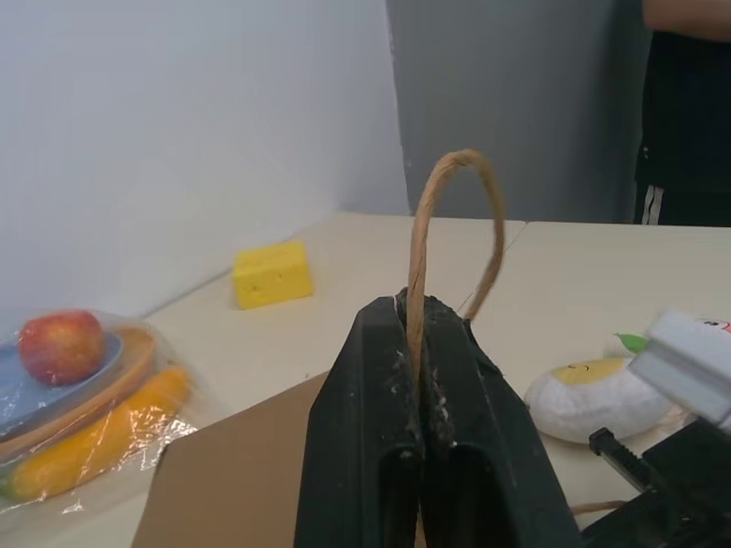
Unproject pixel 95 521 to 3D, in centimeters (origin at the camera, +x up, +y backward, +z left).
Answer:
(-18.0, -32.6, 19.7)

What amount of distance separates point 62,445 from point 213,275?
408 mm

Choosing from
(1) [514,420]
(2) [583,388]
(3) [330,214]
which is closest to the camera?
(1) [514,420]

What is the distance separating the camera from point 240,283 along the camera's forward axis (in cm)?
60.6

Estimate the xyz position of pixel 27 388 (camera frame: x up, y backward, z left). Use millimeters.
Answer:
(-96, -376, 285)

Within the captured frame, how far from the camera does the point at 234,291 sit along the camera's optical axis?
0.667m

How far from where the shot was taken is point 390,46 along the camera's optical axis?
1.020 meters

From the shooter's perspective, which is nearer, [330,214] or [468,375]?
[468,375]

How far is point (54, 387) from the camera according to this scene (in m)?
0.382

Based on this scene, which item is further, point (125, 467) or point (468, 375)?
point (125, 467)

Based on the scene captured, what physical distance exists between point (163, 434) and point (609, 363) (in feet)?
1.176

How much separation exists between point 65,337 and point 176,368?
10.6 centimetres

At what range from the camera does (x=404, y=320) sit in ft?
0.245

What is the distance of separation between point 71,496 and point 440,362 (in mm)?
400

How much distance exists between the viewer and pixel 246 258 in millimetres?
647

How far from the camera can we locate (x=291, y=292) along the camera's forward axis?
60.9 cm

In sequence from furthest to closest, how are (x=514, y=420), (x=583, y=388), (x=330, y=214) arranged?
(x=330, y=214), (x=583, y=388), (x=514, y=420)

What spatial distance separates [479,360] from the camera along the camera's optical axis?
0.225 feet

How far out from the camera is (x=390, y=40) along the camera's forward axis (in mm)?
1020

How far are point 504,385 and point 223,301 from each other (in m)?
0.615

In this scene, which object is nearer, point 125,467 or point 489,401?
point 489,401

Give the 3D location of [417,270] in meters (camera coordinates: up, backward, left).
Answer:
(0.001, -0.077, -0.009)

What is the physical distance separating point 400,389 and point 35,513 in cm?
41.0
